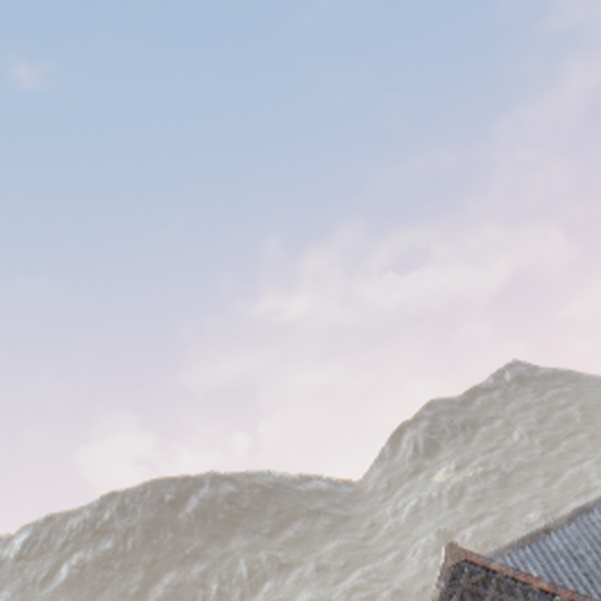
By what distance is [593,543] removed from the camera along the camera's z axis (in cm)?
1693

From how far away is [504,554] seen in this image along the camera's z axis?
17747mm

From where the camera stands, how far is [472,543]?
7819cm

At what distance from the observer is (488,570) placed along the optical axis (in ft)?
36.3

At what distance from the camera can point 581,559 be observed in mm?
16658

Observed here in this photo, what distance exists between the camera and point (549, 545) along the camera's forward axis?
57.2ft
